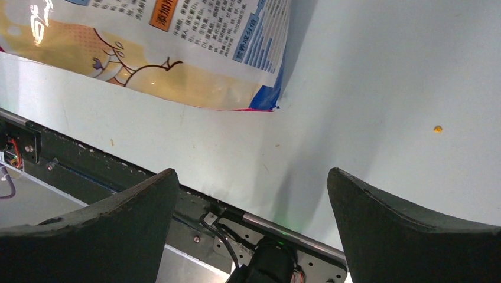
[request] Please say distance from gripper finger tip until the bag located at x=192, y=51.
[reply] 9.9 centimetres
